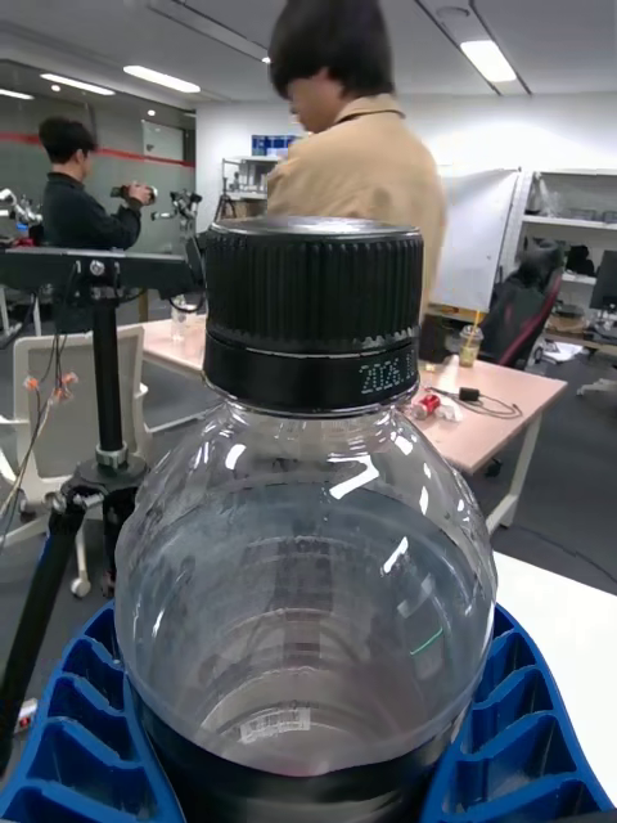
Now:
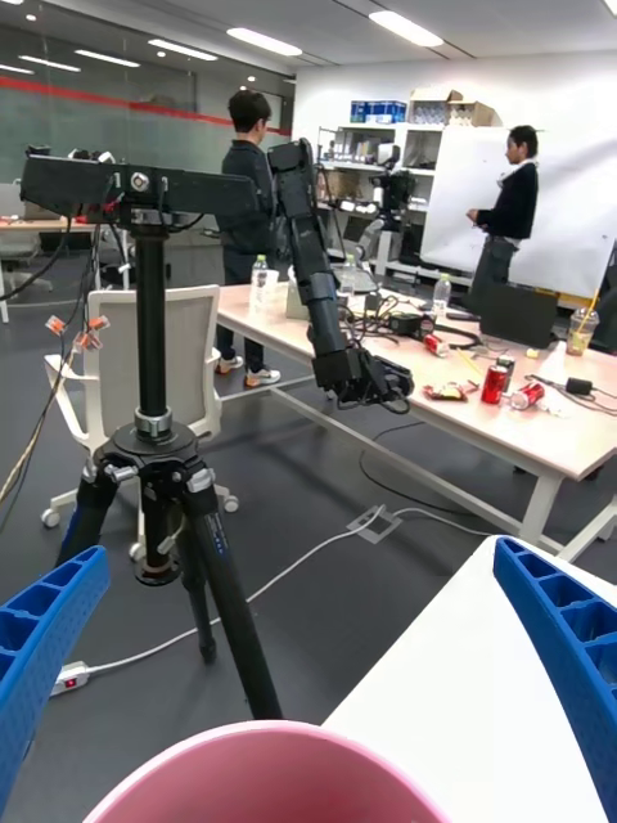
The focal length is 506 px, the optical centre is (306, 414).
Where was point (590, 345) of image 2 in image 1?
[478, 356]
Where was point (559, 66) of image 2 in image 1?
[436, 107]
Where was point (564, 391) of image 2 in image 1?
[457, 399]
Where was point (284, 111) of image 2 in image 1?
[186, 143]
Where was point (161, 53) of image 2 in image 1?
[55, 87]
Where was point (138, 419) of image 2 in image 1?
[99, 455]
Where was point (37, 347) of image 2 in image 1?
out of view
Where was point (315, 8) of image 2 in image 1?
[210, 50]
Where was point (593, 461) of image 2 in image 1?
[481, 456]
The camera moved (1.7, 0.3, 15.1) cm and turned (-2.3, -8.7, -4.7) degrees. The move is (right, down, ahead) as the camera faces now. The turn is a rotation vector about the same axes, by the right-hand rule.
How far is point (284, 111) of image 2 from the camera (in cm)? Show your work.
In image 1: (186, 143)
Lens distortion: small
Without the rotation = (186, 143) rotated by (2.3, 8.7, 4.7) degrees = (286, 116)
Disparity in y = 116 - 111 = 5 px, too small to triangulate
Depth by eye ≈ 715.9 cm
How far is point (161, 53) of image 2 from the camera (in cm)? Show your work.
In image 1: (55, 87)
Lens distortion: small
Without the rotation = (55, 87) rotated by (2.3, 8.7, 4.7) degrees = (166, 61)
Disparity in y = 61 - 53 = 8 px, too small to triangulate
Depth by eye ≈ 613.8 cm
